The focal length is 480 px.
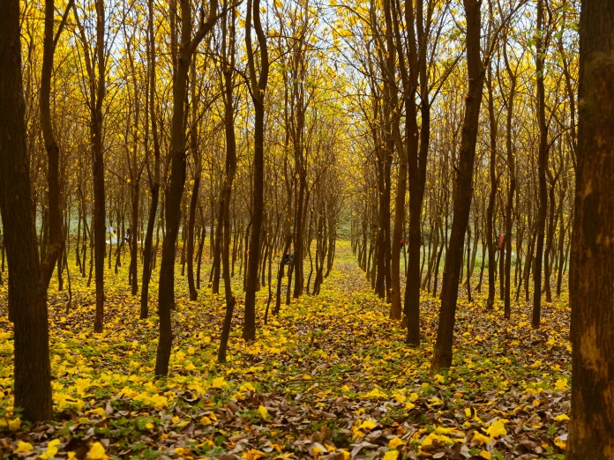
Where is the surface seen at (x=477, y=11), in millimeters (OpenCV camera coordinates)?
(2649, -3390, 7569)

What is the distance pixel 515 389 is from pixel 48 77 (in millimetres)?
8771

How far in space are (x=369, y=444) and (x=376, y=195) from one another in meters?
19.9

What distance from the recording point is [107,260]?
110ft

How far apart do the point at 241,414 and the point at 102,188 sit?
7762 millimetres

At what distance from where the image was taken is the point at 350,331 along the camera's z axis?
1214cm

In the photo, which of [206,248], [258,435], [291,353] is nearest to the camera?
[258,435]

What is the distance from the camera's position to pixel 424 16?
38.6 feet

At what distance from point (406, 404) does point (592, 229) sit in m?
3.32

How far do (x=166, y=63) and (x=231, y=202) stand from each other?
15.3 metres

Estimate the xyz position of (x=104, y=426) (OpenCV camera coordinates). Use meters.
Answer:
(-1.87, 1.82, 4.44)

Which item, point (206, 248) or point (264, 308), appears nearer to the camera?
point (264, 308)

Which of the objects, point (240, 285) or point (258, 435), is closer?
point (258, 435)

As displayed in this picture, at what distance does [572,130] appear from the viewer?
1235 centimetres

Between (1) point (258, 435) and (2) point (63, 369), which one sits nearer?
(1) point (258, 435)

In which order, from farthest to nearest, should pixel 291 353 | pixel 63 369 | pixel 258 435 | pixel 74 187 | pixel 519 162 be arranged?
pixel 74 187, pixel 519 162, pixel 291 353, pixel 63 369, pixel 258 435

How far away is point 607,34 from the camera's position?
3374mm

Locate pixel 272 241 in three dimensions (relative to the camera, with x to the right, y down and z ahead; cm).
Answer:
(-129, 44, 1786)

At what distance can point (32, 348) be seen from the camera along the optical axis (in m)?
4.21

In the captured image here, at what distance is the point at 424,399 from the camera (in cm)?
601

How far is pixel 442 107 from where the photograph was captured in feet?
61.9

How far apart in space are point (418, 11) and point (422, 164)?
3.09m

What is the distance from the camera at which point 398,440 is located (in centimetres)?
443
